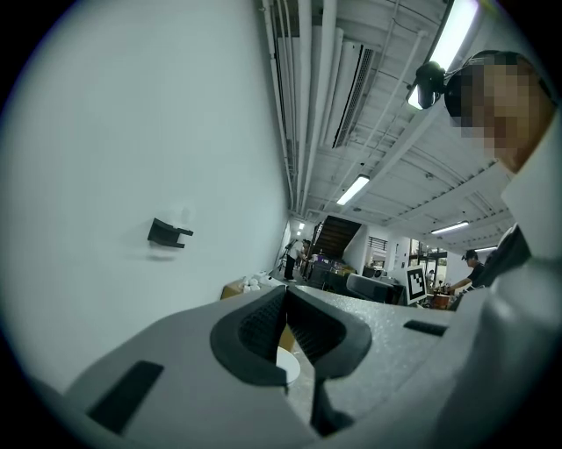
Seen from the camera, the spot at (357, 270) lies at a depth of 3.580 meters.
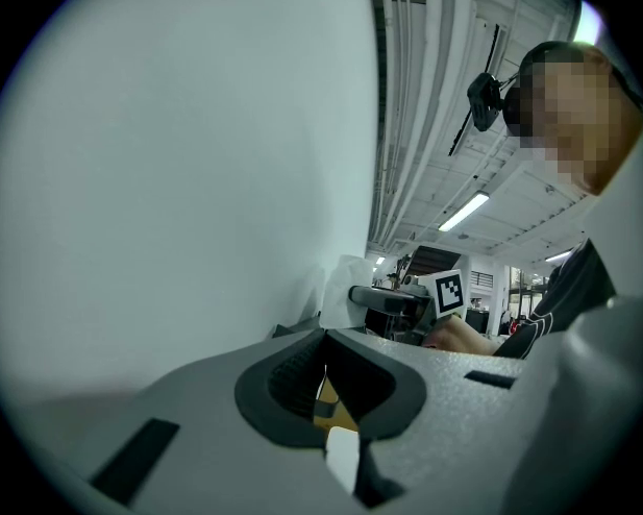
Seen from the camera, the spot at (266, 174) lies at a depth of 0.096 meters.
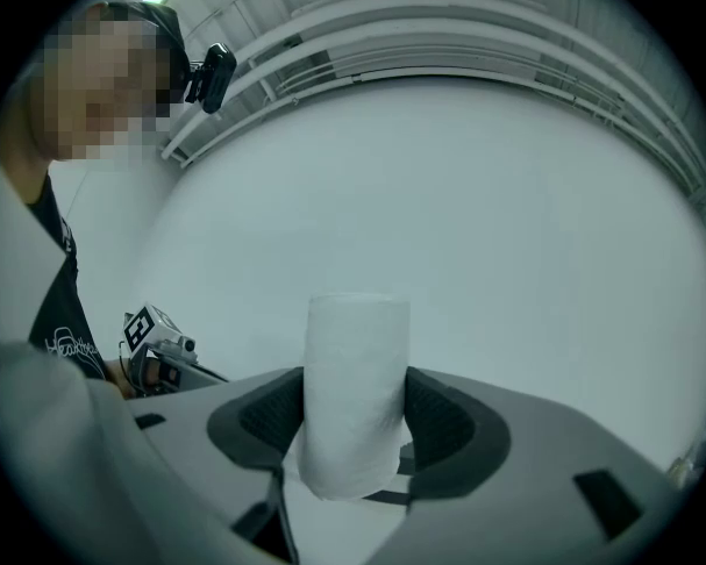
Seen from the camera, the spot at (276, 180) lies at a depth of 0.515 meters.
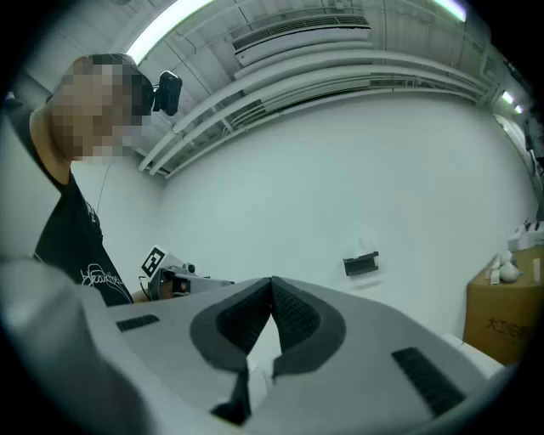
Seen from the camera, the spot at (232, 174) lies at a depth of 1.112 meters.
